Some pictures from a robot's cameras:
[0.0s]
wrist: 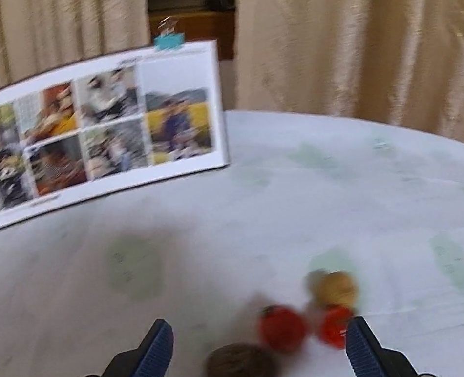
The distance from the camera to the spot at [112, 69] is 27 centimeters.
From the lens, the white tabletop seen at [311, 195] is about 29 centimeters away.
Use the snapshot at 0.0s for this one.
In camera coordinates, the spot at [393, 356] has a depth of 7 centimeters.
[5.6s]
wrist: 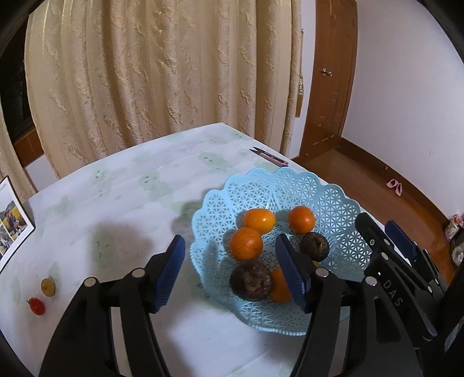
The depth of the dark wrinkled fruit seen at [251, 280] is 14 centimeters.
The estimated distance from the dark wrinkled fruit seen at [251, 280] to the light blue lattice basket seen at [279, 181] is 15 centimeters.
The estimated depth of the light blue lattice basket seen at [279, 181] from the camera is 25 centimeters.
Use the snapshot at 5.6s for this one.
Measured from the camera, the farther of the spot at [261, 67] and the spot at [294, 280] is the spot at [261, 67].
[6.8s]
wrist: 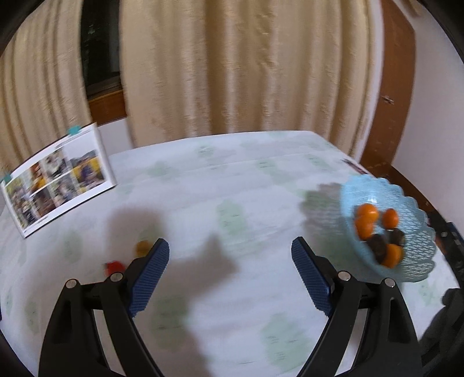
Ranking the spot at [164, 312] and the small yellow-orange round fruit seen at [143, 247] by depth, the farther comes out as the small yellow-orange round fruit seen at [143, 247].
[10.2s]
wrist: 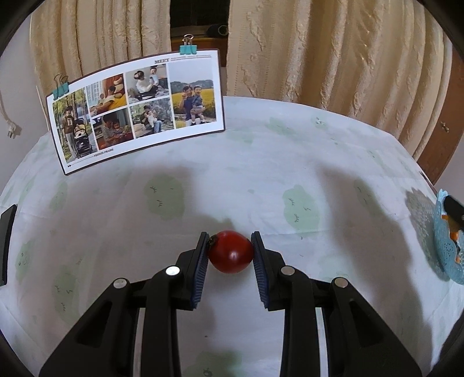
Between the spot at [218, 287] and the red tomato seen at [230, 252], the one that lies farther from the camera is the spot at [218, 287].
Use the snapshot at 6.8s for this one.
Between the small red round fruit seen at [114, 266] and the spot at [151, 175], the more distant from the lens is the spot at [151, 175].
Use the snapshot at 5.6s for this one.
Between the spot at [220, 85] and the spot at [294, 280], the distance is 74 centimeters.
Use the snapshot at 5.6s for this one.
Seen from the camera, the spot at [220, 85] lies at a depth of 63 centimeters.
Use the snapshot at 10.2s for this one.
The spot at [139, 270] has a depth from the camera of 13 centimeters.
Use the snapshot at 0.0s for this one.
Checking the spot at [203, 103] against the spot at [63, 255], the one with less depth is the spot at [63, 255].
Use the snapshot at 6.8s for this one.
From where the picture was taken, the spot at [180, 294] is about 17 centimeters away.
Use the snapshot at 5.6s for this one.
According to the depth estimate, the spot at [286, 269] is 9 centimeters from the camera.
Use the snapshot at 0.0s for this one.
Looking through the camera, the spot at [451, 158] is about 38 centimeters away.
